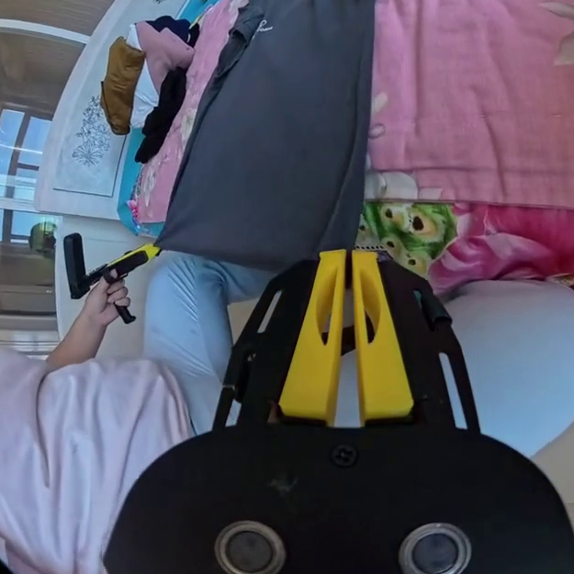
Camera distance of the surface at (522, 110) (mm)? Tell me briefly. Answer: Looks like 81 mm.
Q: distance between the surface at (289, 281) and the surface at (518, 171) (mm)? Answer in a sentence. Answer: It comes to 144 mm.
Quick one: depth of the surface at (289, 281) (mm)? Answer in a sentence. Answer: That's 99 mm.
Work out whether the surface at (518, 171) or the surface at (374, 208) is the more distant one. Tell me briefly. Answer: Looks like the surface at (374, 208).
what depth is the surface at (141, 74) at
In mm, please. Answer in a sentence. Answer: Its depth is about 516 mm.
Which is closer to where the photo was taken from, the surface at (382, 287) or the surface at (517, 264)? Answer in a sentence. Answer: The surface at (382, 287) is nearer the lens.
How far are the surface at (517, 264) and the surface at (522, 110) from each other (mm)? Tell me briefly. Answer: Straight line: 103 mm.
